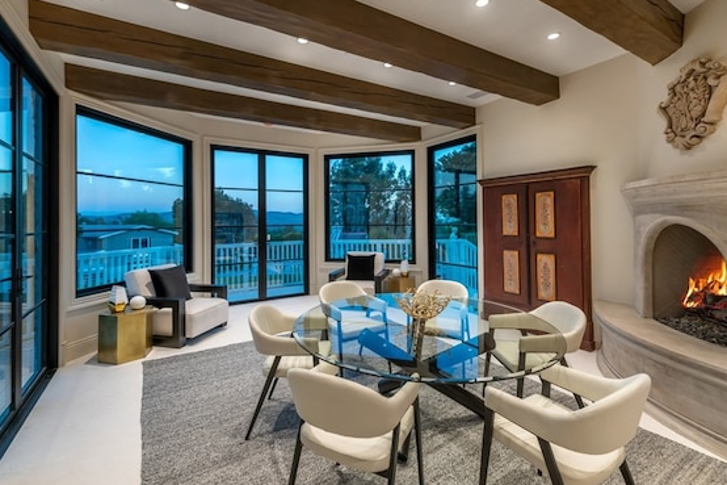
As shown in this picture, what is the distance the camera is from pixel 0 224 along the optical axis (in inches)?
89.1

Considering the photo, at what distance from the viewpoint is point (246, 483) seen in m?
1.92

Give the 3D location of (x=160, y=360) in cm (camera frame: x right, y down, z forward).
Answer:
(-199, 115, 352)

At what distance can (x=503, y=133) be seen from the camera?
4.76m

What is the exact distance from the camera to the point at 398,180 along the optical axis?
20.8 feet

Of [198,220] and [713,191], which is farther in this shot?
[198,220]

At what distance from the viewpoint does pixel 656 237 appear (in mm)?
3134

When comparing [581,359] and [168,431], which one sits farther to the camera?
[581,359]

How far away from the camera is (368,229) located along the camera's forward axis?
6566mm

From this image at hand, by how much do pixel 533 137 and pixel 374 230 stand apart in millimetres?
3025

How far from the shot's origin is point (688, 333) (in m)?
2.80

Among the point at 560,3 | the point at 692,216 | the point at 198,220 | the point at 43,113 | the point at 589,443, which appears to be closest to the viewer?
the point at 589,443

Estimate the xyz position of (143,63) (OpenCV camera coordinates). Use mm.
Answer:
(-1895, -1540, 3008)

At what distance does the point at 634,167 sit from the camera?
351cm

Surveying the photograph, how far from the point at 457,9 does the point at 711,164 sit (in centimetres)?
215

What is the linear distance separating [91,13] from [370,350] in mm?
3317

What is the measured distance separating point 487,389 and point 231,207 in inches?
208

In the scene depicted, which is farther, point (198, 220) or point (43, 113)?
point (198, 220)

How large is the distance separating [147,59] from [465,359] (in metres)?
3.39

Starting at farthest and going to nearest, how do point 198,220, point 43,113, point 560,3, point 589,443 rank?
1. point 198,220
2. point 43,113
3. point 560,3
4. point 589,443

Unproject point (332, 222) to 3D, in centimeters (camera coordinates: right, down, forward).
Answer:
(-57, -37, 661)

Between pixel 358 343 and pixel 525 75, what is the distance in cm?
323

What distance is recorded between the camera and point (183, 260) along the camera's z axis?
5.34 meters
